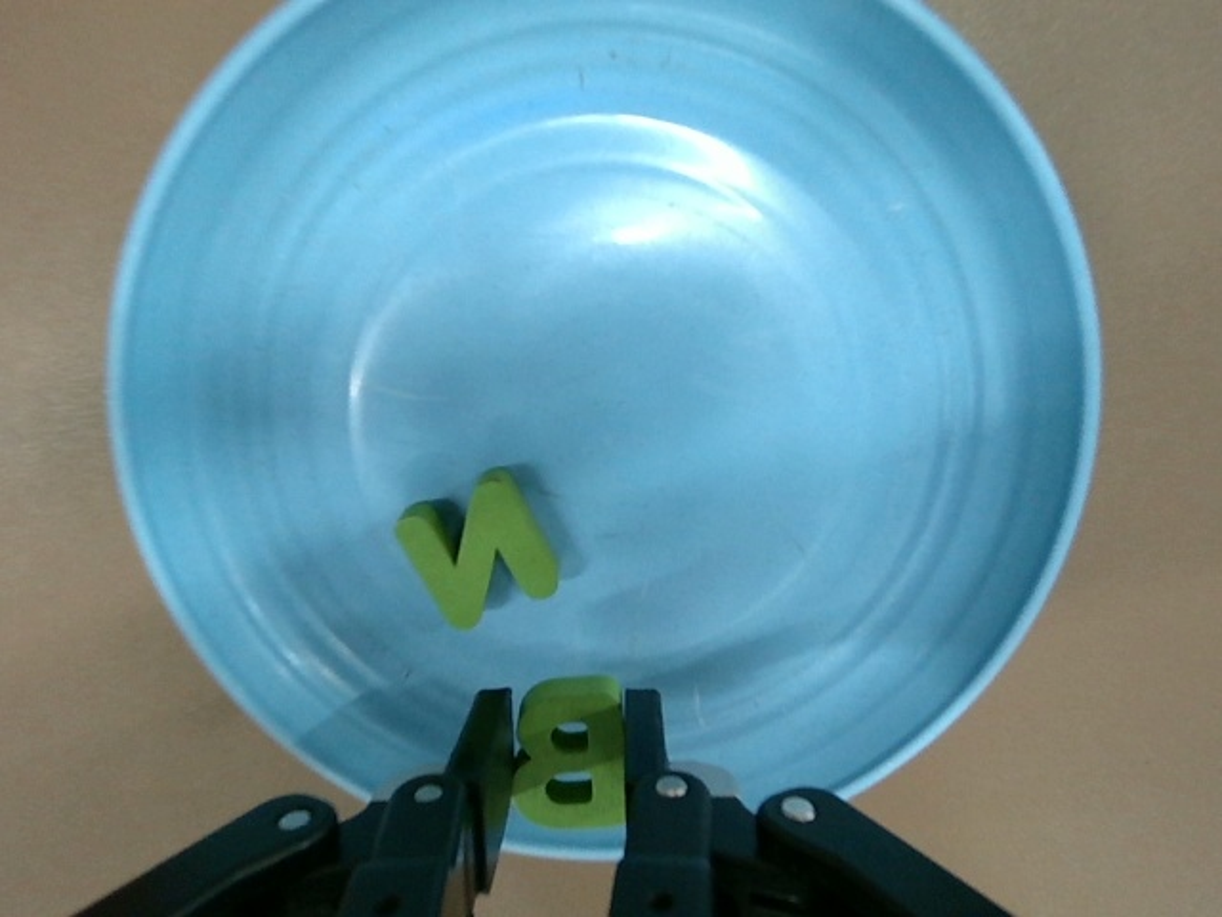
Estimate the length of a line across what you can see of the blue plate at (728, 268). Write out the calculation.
Real size ≈ 19.3 cm
Edges: (111, 402), (1098, 402)
Apparent size = 1098 - 111 = 987 px
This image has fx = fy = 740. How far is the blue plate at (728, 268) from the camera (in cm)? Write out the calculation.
Distance = focal length · real size / apparent size = 740 · 19.3 / 987 = 14.5 cm
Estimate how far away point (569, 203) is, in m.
0.155
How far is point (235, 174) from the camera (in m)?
0.140
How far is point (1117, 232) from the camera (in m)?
0.161
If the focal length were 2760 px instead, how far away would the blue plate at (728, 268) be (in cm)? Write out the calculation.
Distance = focal length · real size / apparent size = 2760 · 19.3 / 987 = 54.0 cm
